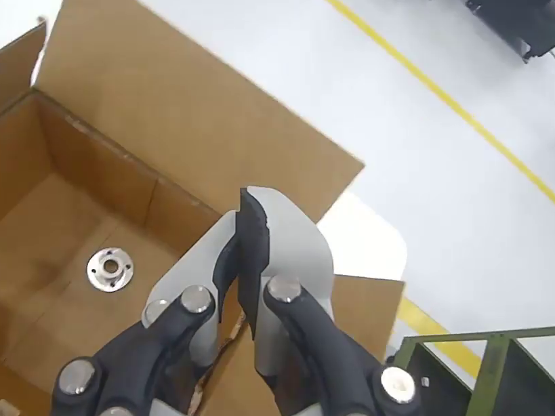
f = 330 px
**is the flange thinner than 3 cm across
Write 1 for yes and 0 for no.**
0

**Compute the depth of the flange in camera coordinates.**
41.9 cm

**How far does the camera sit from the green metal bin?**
79.7 cm

